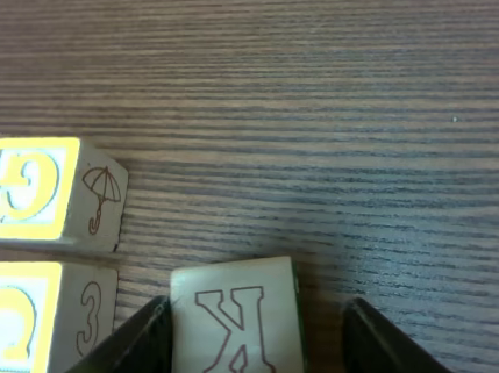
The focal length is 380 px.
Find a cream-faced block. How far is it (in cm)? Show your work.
Position in the image: (234, 303)
Edge pixels: (175, 329), (299, 323)
Apparent size = √((299 − 175)² + (329 − 323)²) = 124 px
Actual size ≈ 2.9 cm
Distance = focal length × actual size / apparent size = 380 × 2.9 / 124 = 8.9 cm
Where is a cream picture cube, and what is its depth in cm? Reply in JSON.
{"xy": [33, 320], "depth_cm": 9.3}
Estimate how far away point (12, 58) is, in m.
0.159
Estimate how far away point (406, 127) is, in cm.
12.5
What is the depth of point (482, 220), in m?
0.113
